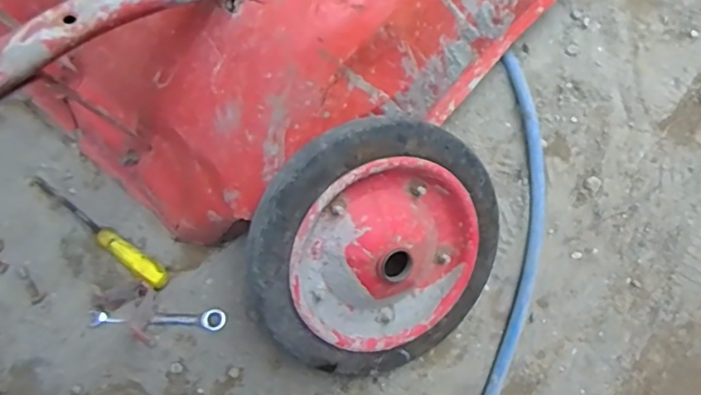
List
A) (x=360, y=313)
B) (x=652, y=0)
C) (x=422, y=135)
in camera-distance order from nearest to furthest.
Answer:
(x=422, y=135) → (x=360, y=313) → (x=652, y=0)

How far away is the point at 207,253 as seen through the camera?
2.321 ft

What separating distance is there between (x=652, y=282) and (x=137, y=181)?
0.690 meters

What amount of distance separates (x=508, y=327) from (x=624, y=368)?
6.36 inches

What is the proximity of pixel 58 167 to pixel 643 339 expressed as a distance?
791mm

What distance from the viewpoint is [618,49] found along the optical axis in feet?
2.697

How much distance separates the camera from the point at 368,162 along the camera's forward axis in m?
0.555

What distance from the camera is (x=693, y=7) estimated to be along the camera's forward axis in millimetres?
847

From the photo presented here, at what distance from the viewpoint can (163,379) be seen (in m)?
0.661

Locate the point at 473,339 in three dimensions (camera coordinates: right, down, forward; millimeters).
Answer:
(158, 183, 708)

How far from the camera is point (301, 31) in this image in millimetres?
524

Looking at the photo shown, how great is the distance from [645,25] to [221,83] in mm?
657

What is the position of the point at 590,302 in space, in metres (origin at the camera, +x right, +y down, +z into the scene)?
(0.317, 0.138, 0.727)

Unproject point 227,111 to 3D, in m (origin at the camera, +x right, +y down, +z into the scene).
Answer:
(-0.127, -0.088, 0.567)

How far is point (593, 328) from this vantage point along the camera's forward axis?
719mm

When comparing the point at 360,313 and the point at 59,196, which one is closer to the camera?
the point at 360,313

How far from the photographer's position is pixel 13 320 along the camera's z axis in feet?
2.138

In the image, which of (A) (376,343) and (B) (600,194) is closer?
(A) (376,343)

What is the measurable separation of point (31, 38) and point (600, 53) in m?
0.738

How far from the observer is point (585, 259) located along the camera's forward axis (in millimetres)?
738

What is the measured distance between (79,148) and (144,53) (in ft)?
0.686

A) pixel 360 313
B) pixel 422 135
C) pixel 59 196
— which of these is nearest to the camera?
pixel 422 135
